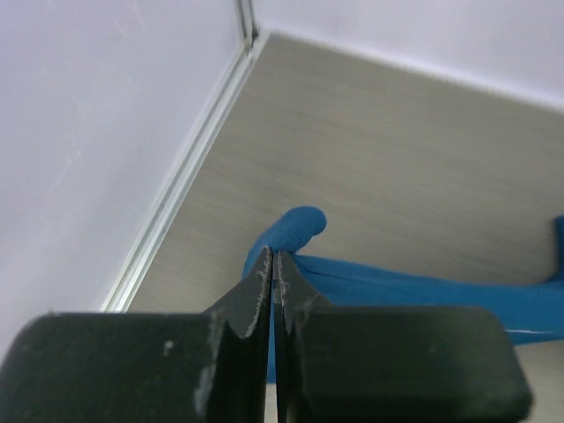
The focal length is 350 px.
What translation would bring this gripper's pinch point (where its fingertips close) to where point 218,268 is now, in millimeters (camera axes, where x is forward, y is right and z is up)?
(384, -95, -66)

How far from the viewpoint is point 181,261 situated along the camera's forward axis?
540 millimetres

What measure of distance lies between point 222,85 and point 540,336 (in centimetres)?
64.9

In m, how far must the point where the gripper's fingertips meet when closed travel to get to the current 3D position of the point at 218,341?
0.114

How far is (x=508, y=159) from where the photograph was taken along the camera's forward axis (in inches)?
22.48

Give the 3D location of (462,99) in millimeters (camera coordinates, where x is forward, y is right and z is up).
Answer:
(614, 321, 205)

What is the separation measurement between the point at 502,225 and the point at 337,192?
0.858 ft

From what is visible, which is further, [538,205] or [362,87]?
[362,87]

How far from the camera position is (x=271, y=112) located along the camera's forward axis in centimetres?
62.5

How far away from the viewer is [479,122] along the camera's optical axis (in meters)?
0.597

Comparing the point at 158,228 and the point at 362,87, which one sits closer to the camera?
the point at 158,228

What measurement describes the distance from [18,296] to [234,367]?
481 millimetres

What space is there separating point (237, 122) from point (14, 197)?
1.181ft

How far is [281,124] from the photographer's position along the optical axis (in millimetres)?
614

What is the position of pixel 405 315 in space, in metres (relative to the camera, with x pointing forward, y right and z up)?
(0.034, 0.012, -0.010)

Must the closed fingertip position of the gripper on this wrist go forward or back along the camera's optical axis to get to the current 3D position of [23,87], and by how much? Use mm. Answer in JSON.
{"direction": "forward", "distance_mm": 179}

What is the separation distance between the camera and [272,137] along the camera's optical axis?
1.989 feet

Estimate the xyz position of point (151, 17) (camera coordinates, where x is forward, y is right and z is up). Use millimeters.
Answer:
(449, -173, 257)

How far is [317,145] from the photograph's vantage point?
1.958 feet

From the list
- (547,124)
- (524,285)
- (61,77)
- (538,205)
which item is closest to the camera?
(61,77)

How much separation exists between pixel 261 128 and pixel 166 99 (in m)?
0.165

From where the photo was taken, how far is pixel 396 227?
54.1 cm

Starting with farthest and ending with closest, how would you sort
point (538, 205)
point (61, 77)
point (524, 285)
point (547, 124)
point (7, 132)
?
point (547, 124)
point (538, 205)
point (524, 285)
point (61, 77)
point (7, 132)

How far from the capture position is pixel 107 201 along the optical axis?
494 mm

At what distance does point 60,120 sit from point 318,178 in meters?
0.366

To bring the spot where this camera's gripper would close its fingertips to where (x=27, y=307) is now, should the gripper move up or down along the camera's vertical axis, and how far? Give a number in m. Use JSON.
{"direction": "down", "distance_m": 0.100}

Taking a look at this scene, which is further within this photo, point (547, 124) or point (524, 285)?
point (547, 124)
